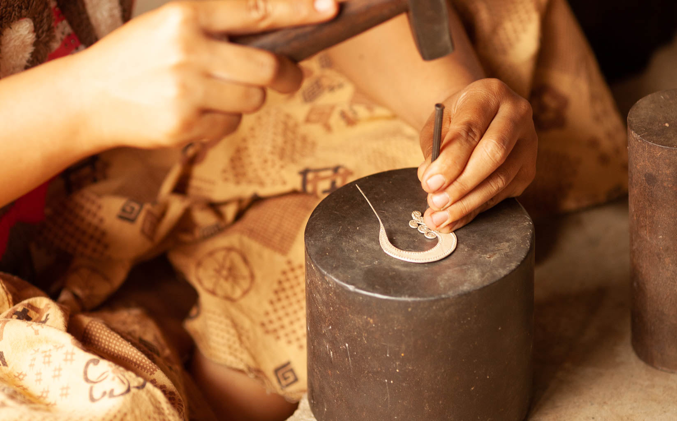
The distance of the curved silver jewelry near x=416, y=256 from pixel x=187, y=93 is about 15.8 cm.
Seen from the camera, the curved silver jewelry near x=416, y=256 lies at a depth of 57.6 cm.
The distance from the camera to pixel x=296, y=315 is 74.2 cm.
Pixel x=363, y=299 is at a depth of 55.5 cm.
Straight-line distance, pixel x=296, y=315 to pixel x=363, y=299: 19.4 cm.
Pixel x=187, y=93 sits 53.4 cm from the camera.
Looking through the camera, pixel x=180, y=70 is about 53.1 cm away.
